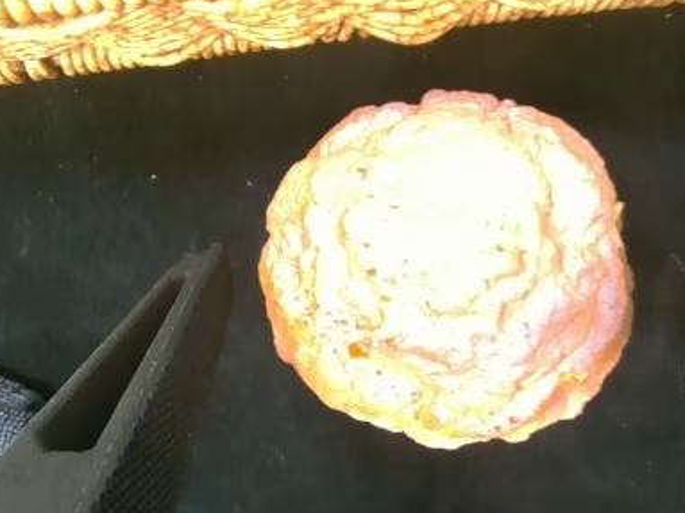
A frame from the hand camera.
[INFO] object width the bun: 7 centimetres
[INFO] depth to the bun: 9 centimetres
